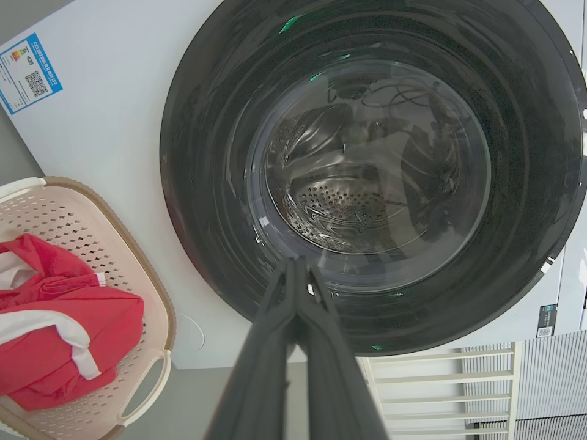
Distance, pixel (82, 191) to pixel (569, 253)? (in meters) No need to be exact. About 0.59 m, straight-line.
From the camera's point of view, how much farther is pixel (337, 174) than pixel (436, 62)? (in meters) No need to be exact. It's 0.11 m deeper.
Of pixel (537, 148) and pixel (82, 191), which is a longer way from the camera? That's pixel (82, 191).
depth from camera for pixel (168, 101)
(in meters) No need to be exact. The depth is 0.31 m.
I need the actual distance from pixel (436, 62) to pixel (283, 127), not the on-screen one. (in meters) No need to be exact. roughly 0.17 m
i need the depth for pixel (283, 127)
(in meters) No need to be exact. That's 0.35 m.
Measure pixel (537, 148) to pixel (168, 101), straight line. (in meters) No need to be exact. About 0.37 m apart.
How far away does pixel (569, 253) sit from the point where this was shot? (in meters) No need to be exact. Somewhere near 0.34 m.
